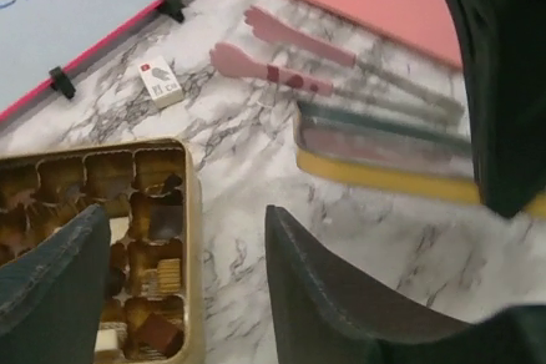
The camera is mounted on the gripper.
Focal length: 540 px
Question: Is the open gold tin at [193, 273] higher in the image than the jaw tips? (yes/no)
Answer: no

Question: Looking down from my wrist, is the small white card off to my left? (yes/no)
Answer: yes

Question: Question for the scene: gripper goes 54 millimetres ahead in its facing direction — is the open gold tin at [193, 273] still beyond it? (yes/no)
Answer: yes

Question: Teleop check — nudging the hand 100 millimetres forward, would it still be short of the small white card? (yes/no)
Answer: yes

